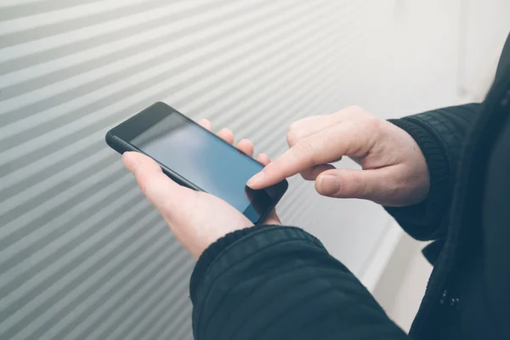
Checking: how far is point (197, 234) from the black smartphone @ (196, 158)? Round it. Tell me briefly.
~3 inches

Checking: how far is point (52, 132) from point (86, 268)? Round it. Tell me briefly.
~4 inches

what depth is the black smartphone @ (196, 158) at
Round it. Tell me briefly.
15 inches, roughly.

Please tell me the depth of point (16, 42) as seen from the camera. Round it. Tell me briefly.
About 12 inches from the camera.

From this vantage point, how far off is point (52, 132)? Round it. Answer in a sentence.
It's about 13 inches away.

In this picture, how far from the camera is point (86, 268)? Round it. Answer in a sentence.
I'd say 14 inches.

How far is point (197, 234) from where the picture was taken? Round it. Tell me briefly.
Around 12 inches.

